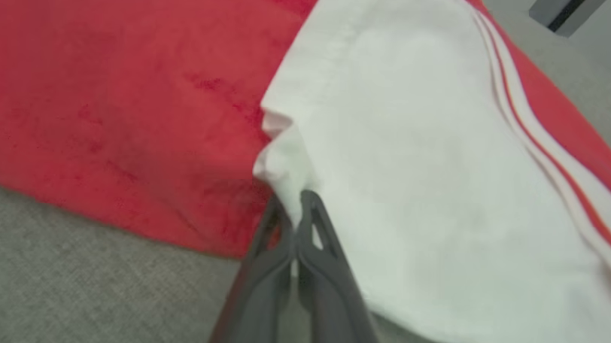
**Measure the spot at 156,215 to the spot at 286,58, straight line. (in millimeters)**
63 mm

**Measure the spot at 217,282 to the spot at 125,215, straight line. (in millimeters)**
34 mm

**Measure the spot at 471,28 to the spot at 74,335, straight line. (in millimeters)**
162 mm

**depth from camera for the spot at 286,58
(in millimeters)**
118 mm

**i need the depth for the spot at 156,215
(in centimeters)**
10.9 cm

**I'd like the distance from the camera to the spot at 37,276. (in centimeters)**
10.1 cm

